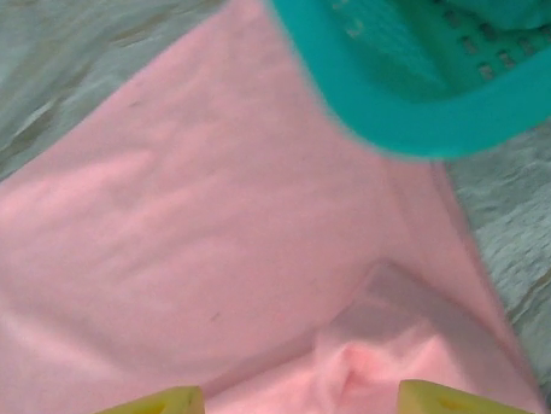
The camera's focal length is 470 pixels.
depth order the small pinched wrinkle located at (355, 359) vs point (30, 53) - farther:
point (30, 53)
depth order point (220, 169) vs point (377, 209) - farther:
point (220, 169)
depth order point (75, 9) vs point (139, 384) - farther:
point (75, 9)
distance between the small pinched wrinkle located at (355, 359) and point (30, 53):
321 mm
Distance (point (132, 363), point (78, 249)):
84 mm
